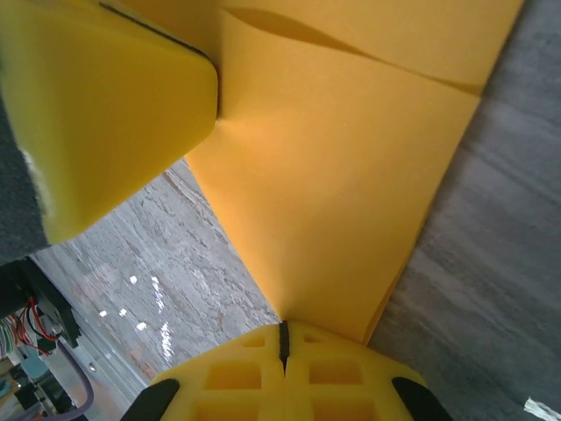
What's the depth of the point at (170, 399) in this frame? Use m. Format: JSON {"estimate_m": 0.057}
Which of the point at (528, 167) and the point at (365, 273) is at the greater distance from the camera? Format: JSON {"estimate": "point at (365, 273)"}
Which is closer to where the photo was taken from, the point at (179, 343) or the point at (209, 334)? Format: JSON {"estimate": "point at (209, 334)"}
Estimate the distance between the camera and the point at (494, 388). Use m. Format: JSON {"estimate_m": 0.061}
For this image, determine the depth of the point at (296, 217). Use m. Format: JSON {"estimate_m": 0.073}
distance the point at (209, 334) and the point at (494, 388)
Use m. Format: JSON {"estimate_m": 0.098}
